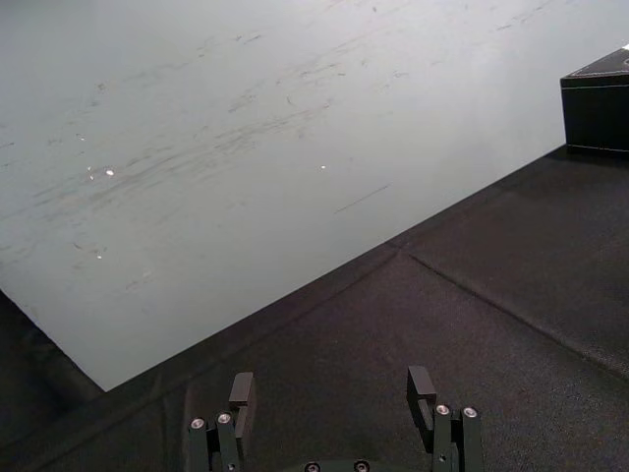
> Please report the distance between the lens and the surface at (x=93, y=248). In cm, please.
61.9 cm
> is the camera less than 60 cm away from the surface at (x=520, y=333)
Write 1 for yes and 0 for no.
1
> Depth to the surface at (x=579, y=432), please. In cm, please.
23.5 cm
> Say whether the surface at (x=274, y=307) is located less than 140 cm from the camera that shot this. Write 1 for yes and 0 for no.
1
